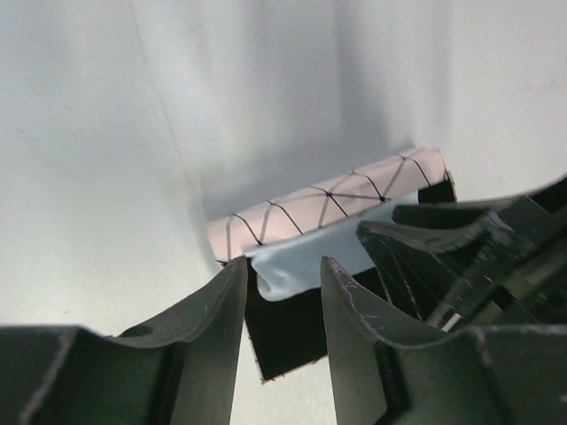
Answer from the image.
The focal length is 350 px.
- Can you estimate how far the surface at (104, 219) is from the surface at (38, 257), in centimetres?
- 4.5 centimetres.
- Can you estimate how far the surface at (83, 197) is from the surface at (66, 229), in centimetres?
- 2.3 centimetres.
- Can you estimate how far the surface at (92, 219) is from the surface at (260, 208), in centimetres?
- 10.2 centimetres.
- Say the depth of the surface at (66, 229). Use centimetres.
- 20.5 centimetres.
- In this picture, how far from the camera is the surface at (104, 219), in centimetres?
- 20.9 centimetres.
